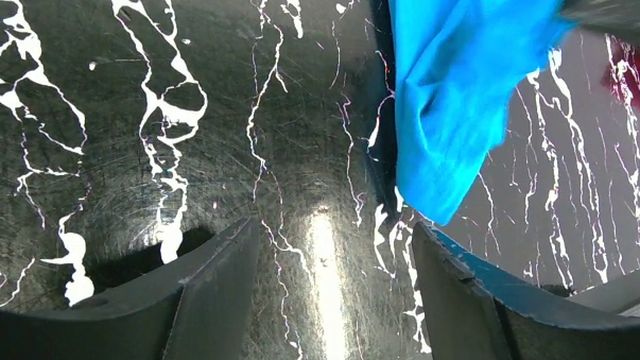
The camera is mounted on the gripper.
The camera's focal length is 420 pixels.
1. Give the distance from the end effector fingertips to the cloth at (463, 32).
~169 millimetres
